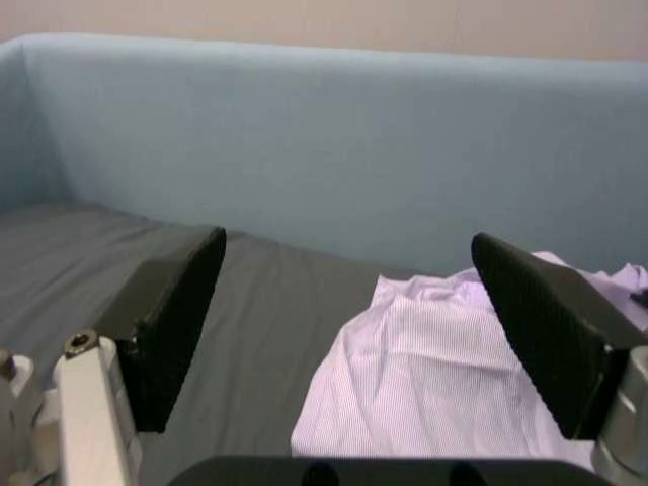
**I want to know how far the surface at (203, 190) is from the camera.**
36.6 inches or so.

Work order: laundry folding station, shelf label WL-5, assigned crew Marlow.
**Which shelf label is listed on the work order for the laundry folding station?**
The shelf label listed is WL-5.

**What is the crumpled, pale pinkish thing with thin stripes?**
It looks like a striped shirt or a similar piece of cloth.

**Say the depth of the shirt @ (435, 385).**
Roughly 16.4 inches.

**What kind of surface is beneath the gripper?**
A dark grey fabric surface, like a bed

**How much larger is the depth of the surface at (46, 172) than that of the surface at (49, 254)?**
About 14.4 inches further away.

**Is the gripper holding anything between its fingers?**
Nothing, the fingers are open

